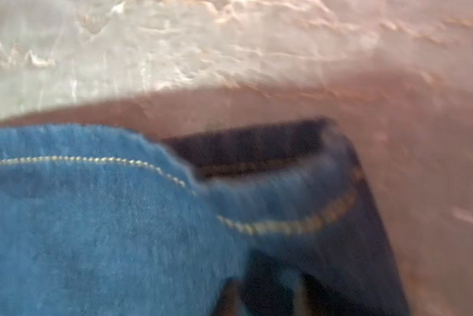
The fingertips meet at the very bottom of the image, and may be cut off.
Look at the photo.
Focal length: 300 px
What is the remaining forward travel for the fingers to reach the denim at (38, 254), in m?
0.021 m
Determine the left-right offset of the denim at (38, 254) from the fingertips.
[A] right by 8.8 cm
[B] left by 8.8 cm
B
